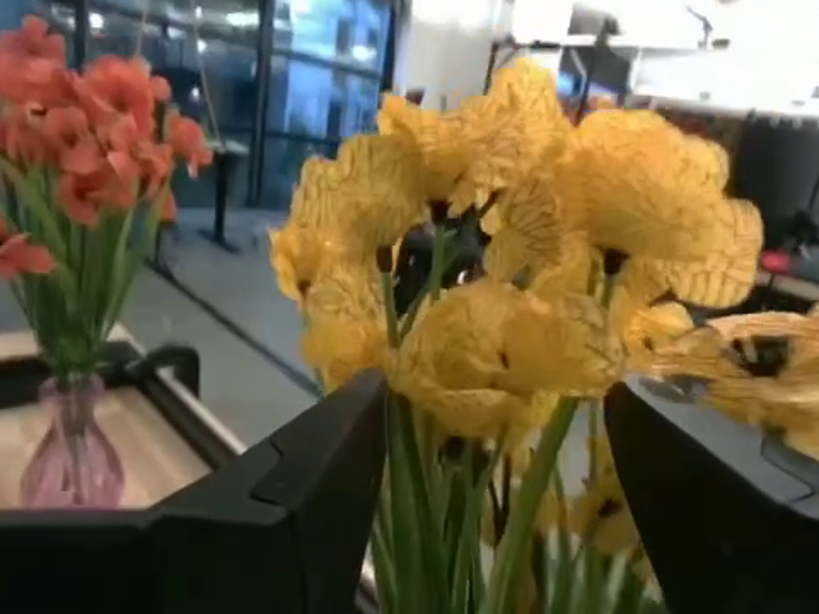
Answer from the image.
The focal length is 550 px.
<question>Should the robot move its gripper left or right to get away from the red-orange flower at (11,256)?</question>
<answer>Right.</answer>
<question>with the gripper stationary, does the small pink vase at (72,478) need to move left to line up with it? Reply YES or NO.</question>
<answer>NO.</answer>
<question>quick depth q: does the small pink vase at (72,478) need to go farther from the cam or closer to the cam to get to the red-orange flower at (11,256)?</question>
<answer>Closer.</answer>
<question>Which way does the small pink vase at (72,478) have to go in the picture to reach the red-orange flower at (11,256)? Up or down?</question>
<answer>Up.</answer>
